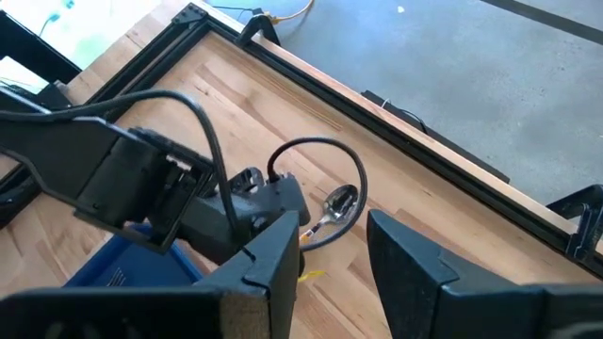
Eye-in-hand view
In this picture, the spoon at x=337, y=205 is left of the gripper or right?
Aligning the TCP with the spoon at x=337, y=205 requires a shift to the right.
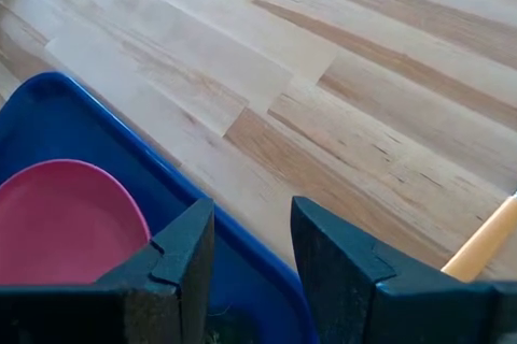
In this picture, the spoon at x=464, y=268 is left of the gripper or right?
Aligning the TCP with the spoon at x=464, y=268 requires a shift to the right.
